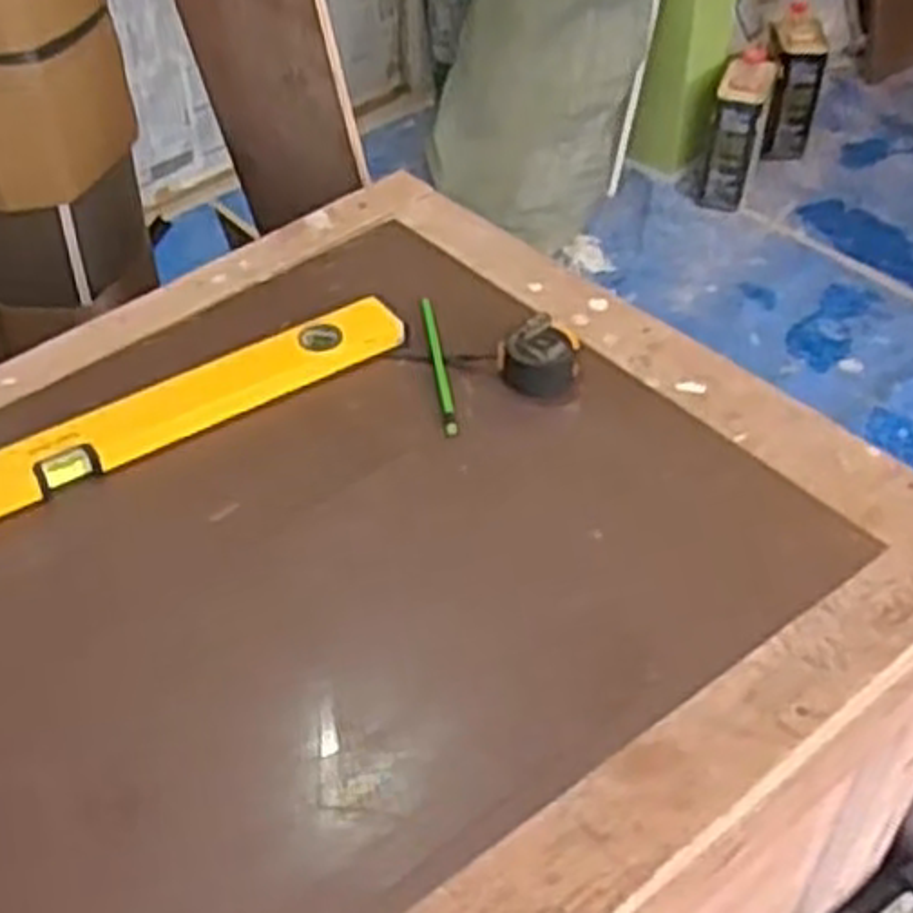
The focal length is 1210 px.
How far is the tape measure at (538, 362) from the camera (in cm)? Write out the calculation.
Edge pixels: (538, 313), (538, 399)
True span ~ 6.8 cm
Span in the image = 399 - 313 = 86 px
Depth = focal length * true span / span in the image = 1210 * 6.8 / 86 = 95.7 cm
